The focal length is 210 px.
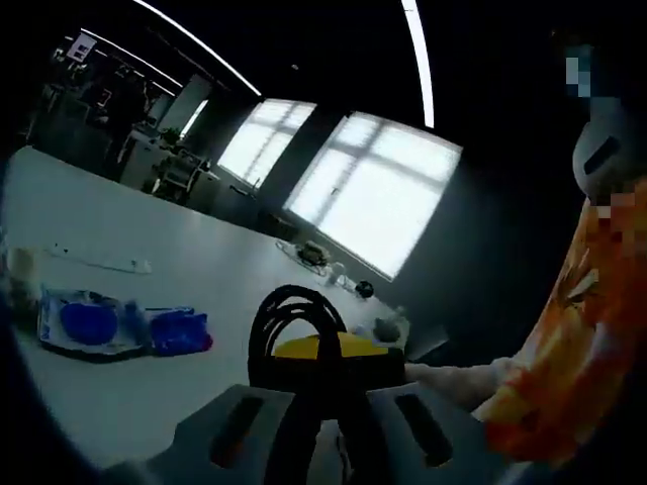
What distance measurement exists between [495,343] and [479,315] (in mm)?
386

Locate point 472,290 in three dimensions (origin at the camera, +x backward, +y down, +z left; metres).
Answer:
(-1.732, 0.497, -1.415)

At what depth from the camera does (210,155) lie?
404.3 cm

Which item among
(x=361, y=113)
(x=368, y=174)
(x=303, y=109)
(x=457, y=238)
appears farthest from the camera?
(x=303, y=109)

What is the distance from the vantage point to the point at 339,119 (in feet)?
9.302

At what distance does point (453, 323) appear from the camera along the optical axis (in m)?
1.748

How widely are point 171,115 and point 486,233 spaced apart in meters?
6.519

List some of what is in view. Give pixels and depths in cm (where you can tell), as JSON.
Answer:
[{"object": "blue packet", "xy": [180, 330], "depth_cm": 28.8}, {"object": "clear pouch", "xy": [86, 321]}, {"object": "coiled black cable", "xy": [295, 315]}, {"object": "white desk", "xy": [182, 273], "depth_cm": 46.4}]

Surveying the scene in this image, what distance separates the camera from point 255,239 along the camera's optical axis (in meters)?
1.211

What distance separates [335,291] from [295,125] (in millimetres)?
3059

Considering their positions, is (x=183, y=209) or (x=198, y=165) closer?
(x=183, y=209)

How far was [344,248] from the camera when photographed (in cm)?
243.6

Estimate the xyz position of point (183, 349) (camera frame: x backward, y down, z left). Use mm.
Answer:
(-263, 183, 246)

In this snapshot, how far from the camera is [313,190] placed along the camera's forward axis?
2771mm

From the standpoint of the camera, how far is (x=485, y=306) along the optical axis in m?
1.629

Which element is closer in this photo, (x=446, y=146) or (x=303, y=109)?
(x=446, y=146)

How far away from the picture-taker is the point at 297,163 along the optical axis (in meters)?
2.936

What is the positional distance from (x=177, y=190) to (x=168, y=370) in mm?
3376
